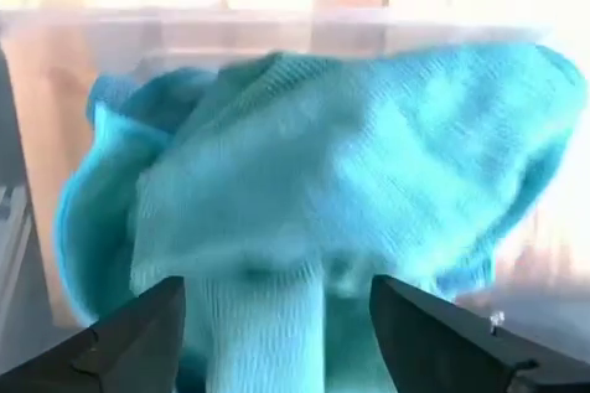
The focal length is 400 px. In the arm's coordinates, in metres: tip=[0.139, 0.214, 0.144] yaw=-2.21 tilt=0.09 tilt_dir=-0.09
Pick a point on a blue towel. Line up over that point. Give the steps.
Blue towel: at (285, 177)
Where the gripper would land: (281, 264)
Offset right in the image ≈ 0.001 m
Offset up in the image ≈ 0.026 m
Image right, in the arm's axes = (cos(yaw), sin(yaw)) = (cos(-2.21), sin(-2.21)) = (-0.597, -0.803)
Image up, in the arm's axes = (-sin(yaw), cos(yaw)) = (0.803, -0.597)
Move = offset right × image right + offset up × image up = 0.001 × (-0.597, -0.803) + 0.026 × (0.803, -0.597) = (0.020, -0.016) m
Target = tip + move = (0.139, 0.214) + (0.020, -0.016) = (0.159, 0.198) m
Length of the move = √(0.020² + (-0.016)²) = 0.026 m
Already lined up (within 0.02 m)? 0.026 ≥ 0.02, so no
